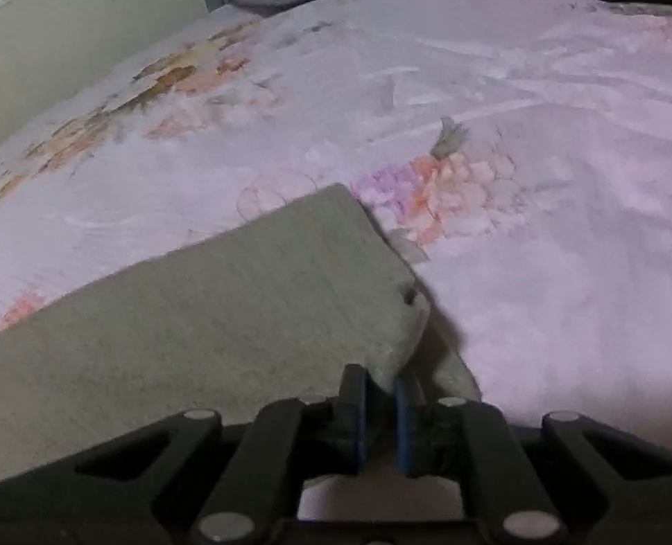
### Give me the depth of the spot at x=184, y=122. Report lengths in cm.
49.2 cm.

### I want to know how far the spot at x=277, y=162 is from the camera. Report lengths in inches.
13.3 in.

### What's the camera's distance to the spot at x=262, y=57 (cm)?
57.5 cm.

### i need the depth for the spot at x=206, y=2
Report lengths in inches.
62.0 in.

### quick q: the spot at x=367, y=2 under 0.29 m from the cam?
No.

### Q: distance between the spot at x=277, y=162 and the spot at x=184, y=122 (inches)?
8.2 in.

